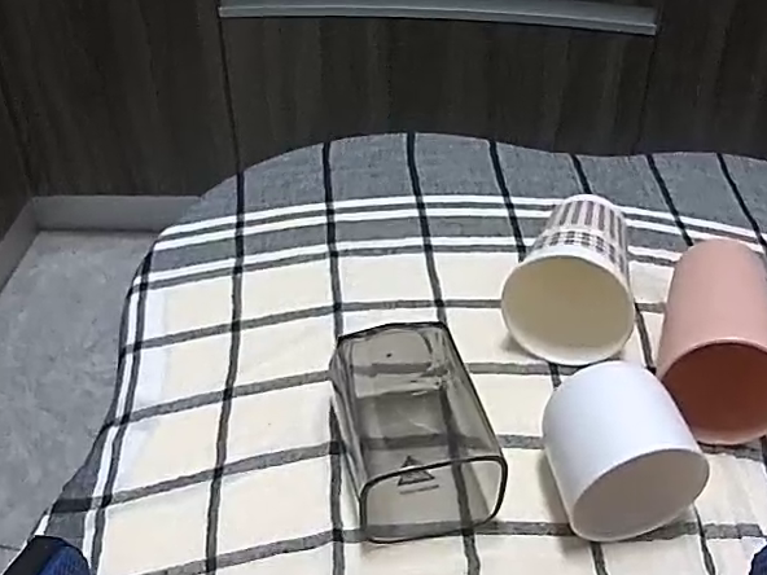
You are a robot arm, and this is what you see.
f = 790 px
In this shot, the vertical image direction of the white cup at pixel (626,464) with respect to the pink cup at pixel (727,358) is down.
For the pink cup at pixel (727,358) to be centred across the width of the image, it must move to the left.
